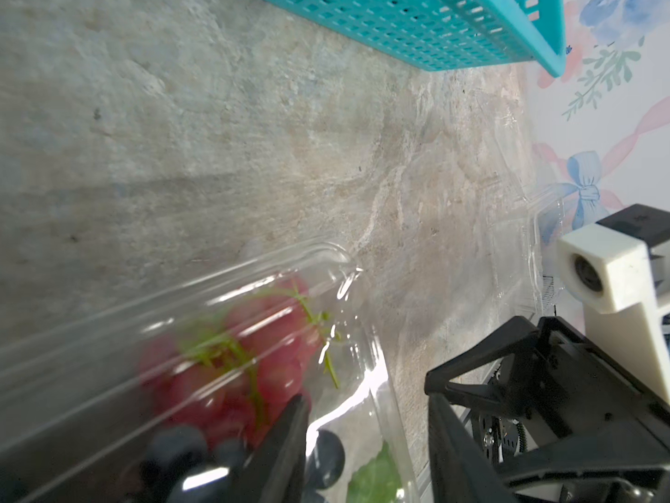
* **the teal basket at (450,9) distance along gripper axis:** 12.5 cm
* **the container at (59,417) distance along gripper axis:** 0.5 cm
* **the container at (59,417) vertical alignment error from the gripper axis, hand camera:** down by 1.2 cm
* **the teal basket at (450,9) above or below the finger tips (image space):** above
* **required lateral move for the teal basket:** right
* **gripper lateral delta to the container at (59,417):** left by 10.5 cm
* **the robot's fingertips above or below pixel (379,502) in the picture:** above
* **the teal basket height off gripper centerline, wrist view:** up by 11.1 cm
